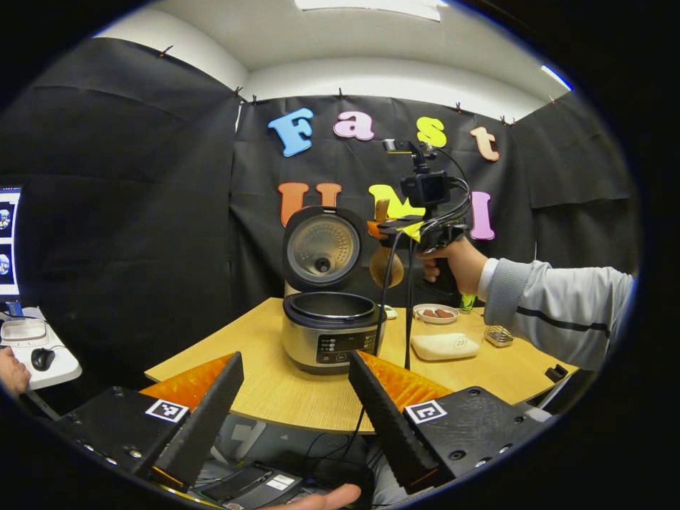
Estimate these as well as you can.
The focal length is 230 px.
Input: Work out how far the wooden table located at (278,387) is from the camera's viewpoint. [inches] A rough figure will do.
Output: Roughly 14 in from the viewpoint.
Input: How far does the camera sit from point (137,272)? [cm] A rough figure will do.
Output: That's 61 cm.
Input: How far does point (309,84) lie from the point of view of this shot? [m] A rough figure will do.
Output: I'd say 1.14 m.
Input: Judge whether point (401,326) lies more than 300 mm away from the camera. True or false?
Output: true
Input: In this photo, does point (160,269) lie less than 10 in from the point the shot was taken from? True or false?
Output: false
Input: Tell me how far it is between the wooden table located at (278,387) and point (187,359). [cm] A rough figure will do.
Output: approx 23 cm
